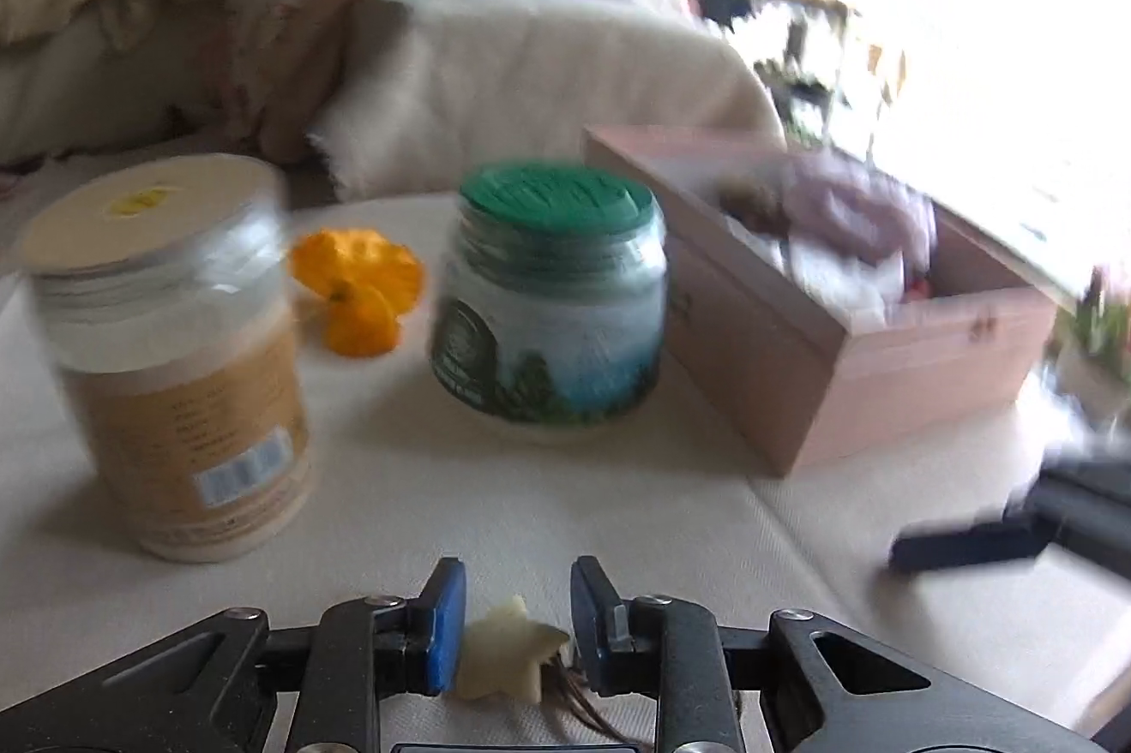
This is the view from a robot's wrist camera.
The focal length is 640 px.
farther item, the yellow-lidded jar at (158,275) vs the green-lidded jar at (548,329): green-lidded jar
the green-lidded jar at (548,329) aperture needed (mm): 74
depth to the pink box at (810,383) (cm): 19.8
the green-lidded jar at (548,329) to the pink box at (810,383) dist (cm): 9.0
